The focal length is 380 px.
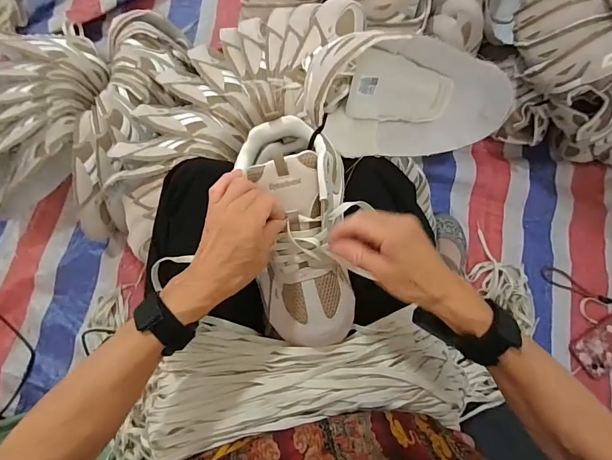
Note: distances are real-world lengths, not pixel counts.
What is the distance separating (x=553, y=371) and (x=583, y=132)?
0.61 meters

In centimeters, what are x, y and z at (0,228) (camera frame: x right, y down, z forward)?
(-62.5, -0.3, 77.7)

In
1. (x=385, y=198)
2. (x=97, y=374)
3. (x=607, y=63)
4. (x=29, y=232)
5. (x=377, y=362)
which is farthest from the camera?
(x=29, y=232)

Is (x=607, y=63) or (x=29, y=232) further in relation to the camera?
(x=29, y=232)

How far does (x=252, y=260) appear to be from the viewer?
348mm

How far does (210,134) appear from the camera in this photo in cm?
60.0

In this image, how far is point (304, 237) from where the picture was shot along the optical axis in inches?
15.50

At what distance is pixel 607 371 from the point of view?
0.74 meters

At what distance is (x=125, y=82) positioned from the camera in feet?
2.35

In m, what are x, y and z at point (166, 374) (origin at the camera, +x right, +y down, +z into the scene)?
(-0.154, 0.160, 0.419)

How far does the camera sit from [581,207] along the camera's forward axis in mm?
822

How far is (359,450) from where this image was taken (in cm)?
32.2

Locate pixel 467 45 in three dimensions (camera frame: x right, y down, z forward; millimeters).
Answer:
(317, -363, 746)

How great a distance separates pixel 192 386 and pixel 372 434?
0.19 metres

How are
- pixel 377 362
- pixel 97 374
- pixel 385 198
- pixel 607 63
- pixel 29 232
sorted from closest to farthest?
1. pixel 97 374
2. pixel 377 362
3. pixel 385 198
4. pixel 607 63
5. pixel 29 232

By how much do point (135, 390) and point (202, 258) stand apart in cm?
12.0

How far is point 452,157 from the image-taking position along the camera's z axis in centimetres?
83.5

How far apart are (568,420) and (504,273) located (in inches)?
20.93

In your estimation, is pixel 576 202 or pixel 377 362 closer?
pixel 377 362

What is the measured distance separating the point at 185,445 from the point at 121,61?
681 millimetres

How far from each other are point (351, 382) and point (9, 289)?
2.377 ft

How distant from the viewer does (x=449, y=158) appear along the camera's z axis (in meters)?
0.83
